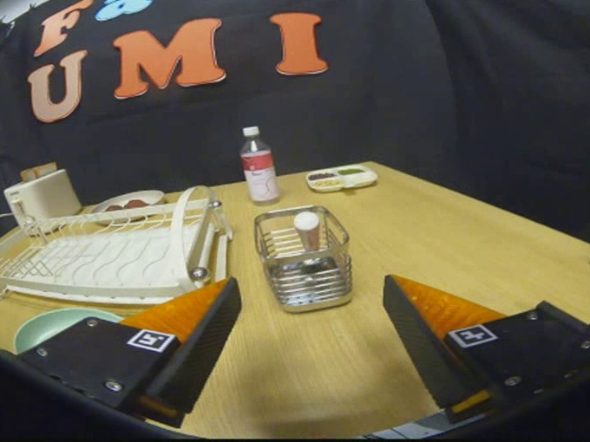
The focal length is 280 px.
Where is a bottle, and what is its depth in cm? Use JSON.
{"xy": [259, 167], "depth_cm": 54.3}
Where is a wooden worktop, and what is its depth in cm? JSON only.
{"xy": [476, 252], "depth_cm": 30.6}
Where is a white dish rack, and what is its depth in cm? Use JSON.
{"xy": [103, 256], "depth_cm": 37.1}
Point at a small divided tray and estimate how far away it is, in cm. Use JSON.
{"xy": [342, 178], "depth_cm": 65.2}
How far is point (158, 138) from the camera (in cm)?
74.3
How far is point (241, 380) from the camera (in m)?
0.166
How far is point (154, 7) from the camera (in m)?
0.616
